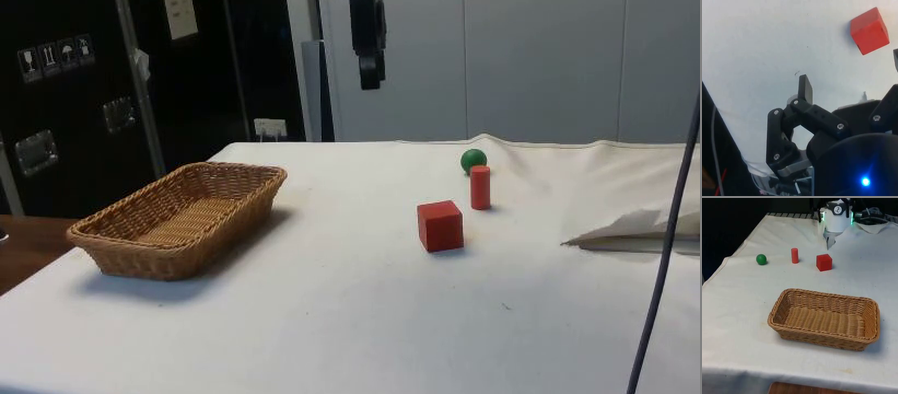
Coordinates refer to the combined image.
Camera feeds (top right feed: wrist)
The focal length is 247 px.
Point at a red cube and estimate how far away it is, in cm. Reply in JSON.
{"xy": [869, 30], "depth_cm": 40.0}
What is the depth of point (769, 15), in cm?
45.0
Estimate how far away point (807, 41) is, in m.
0.479
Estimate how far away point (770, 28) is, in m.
0.468
